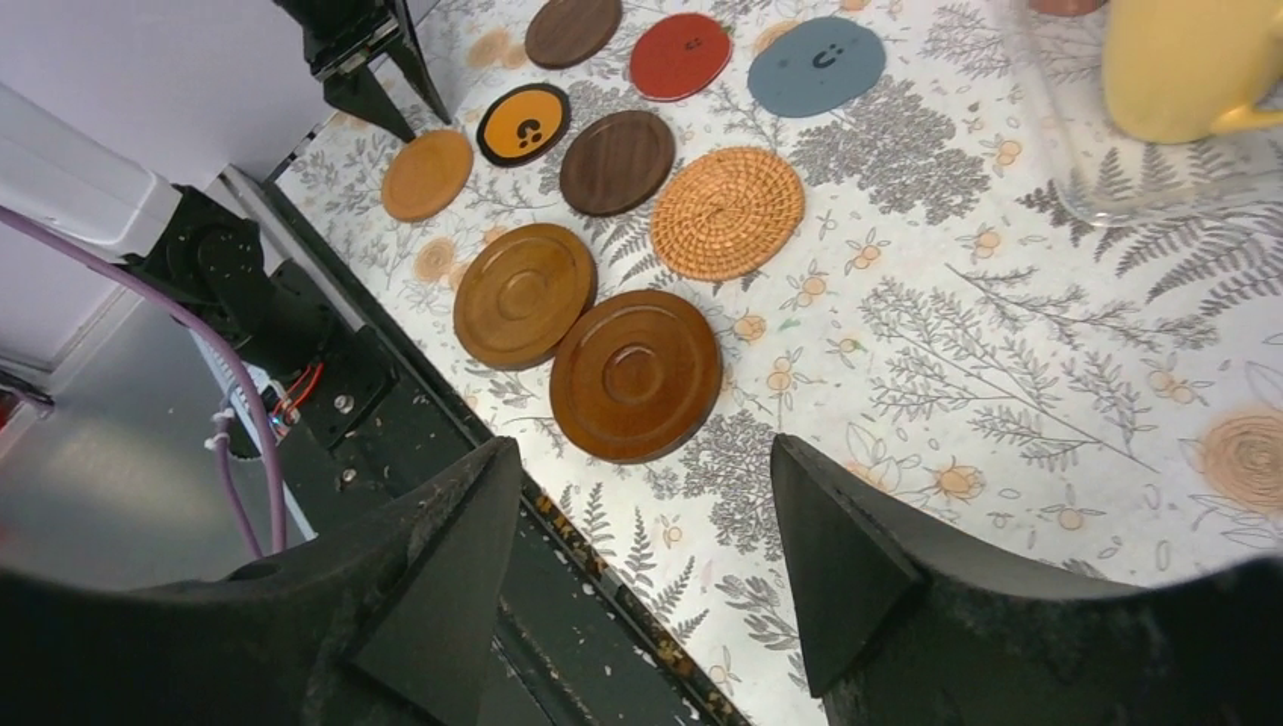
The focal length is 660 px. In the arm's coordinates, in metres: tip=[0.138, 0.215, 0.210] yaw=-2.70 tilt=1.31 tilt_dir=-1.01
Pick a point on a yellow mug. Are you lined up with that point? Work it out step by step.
Yellow mug: at (1191, 67)
Spot straight below the gripper: (811, 561)
Offset right in the image ≈ 0.194 m
Offset up in the image ≈ 0.189 m
Image right, in the arm's axes = (cos(yaw), sin(yaw)) = (cos(-2.70), sin(-2.70)) = (-0.904, -0.427)
Image up, in the arm's axes = (-sin(yaw), cos(yaw)) = (0.427, -0.904)
Move = offset right · image right + offset up · image up = 0.194 · (-0.904, -0.427) + 0.189 · (0.427, -0.904) = (-0.095, -0.254) m
Target = tip + move = (0.138, 0.215) + (-0.095, -0.254) = (0.043, -0.039) m
Distance to move = √((-0.095)² + (-0.254)²) = 0.271 m
Lined up (within 0.02 m)? 0.271 ≥ 0.02, so no
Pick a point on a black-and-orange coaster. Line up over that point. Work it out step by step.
Black-and-orange coaster: at (522, 127)
Spot straight below the gripper: (811, 561)
Offset right in the image ≈ -0.195 m
Offset up in the image ≈ 0.346 m
Image right, in the arm's axes = (cos(yaw), sin(yaw)) = (cos(-2.70), sin(-2.70)) = (-0.904, -0.427)
Image up, in the arm's axes = (-sin(yaw), cos(yaw)) = (0.427, -0.904)
Move = offset right · image right + offset up · image up = -0.195 · (-0.904, -0.427) + 0.346 · (0.427, -0.904) = (0.324, -0.230) m
Target = tip + move = (0.138, 0.215) + (0.324, -0.230) = (0.462, -0.015) m
Distance to move = √(0.324² + (-0.230)²) = 0.397 m
Lined up to begin with (within 0.02 m)? 0.397 ≥ 0.02, so no
